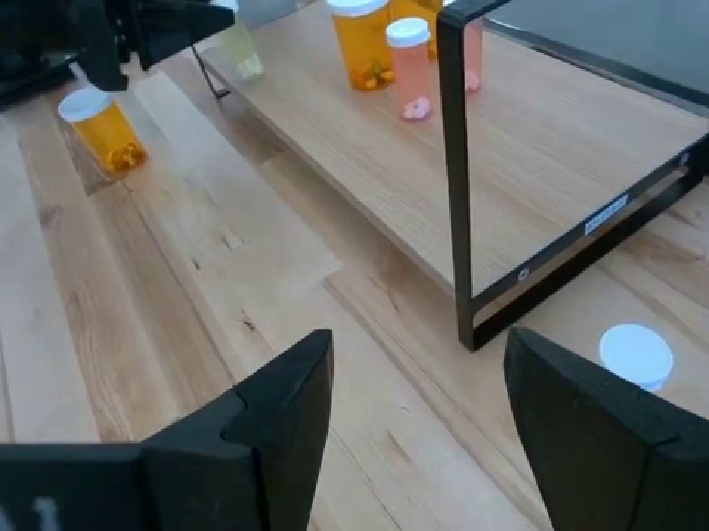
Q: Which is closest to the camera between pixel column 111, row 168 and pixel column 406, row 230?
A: Pixel column 406, row 230
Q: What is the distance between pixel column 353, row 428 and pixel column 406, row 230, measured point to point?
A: Around 4.3 in
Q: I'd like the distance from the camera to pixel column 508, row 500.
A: Around 8.3 in
